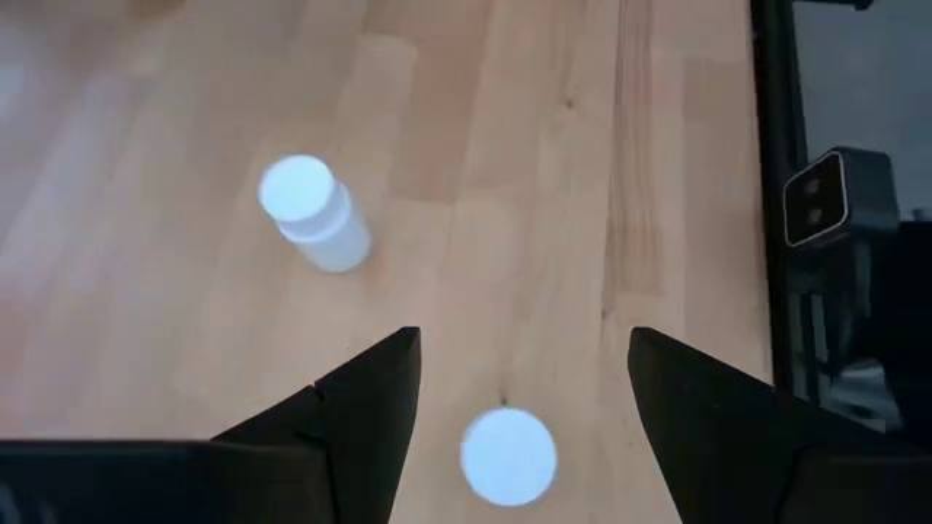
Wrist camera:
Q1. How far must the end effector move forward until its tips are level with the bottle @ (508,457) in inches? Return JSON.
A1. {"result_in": 1.9}

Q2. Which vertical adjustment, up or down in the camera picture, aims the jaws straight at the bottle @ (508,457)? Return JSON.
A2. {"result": "down"}

